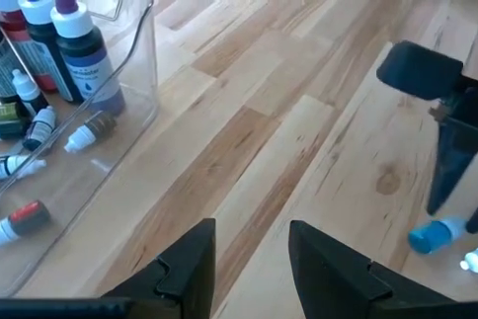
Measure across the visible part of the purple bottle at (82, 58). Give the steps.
Actual span ≈ 3.2 cm
Edge pixels: (67, 64), (106, 50)
Apparent span = sqrt((106 - 67)^2 + (64 - 50)^2) = 41 px
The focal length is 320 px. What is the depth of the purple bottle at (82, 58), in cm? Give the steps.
Depth = focal length * actual span / apparent span = 320 * 3.2 / 41 = 25.0 cm
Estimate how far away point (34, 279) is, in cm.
22.8
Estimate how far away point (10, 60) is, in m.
0.274
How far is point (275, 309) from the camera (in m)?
0.223
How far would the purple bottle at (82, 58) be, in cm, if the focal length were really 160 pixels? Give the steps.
Depth = focal length * actual span / apparent span = 160 * 3.2 / 41 = 12.5 cm
